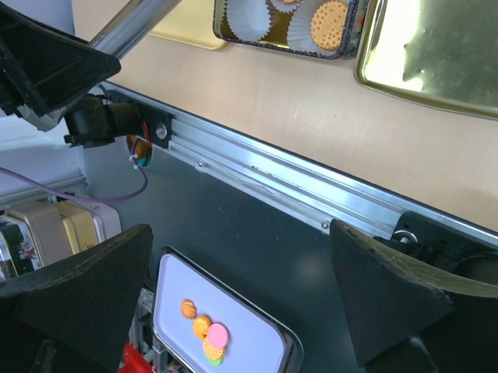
(1) When the yellow tray @ <187, 25> is moved to the lid @ <428, 52>, does it go right or left in the photo?
(A) left
(B) right
Solution: B
(2) If the lid @ <428, 52> stays put, does the yellow tray @ <187, 25> need a nudge closer to the camera or farther from the camera to meet it?
(A) farther
(B) closer
Solution: B
